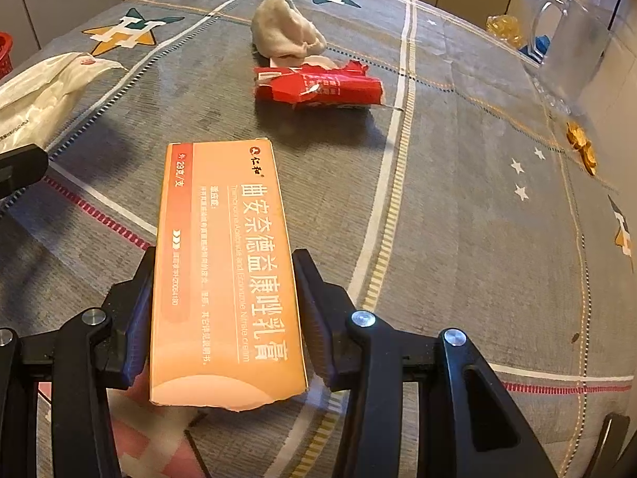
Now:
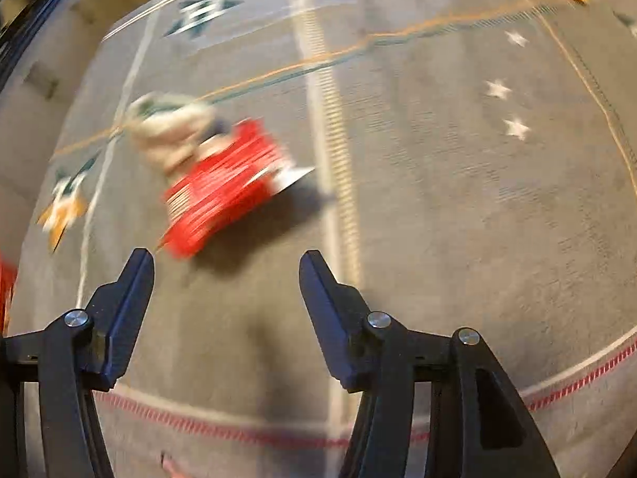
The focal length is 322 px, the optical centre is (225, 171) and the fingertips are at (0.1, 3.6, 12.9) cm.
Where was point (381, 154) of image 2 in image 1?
[433, 144]
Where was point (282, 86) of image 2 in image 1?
[377, 69]
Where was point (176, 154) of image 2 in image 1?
[291, 46]
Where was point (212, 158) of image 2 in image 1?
[319, 68]
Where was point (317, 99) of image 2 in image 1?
[402, 92]
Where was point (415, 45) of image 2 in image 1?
[476, 109]
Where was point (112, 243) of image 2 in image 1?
[173, 76]
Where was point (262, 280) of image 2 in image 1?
[320, 167]
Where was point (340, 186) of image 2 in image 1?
[400, 144]
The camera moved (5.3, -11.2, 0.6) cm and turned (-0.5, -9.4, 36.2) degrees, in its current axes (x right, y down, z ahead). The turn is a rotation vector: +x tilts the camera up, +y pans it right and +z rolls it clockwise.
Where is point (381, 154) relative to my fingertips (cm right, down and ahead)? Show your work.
Same point in image 1: (433, 144)
Lens distortion: too large to triangulate
Depth ≈ 17.5 cm
Right of the camera ≈ 9.2 cm
Down from the camera ≈ -1.0 cm
Offset = (right, down, depth) - fingertips = (9.2, -1.0, 17.5) - (0.1, 3.6, 12.9) = (9.1, -4.6, 4.6) cm
Between the fingers? no
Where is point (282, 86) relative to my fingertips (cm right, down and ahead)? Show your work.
Same point in image 1: (377, 69)
Lens distortion: too large to triangulate
Depth ≈ 24.0 cm
Right of the camera ≈ 4.4 cm
Down from the camera ≈ -6.6 cm
Offset = (right, down, depth) - fingertips = (4.4, -6.6, 24.0) - (0.1, 3.6, 12.9) = (4.3, -10.2, 11.1) cm
Between the fingers? no
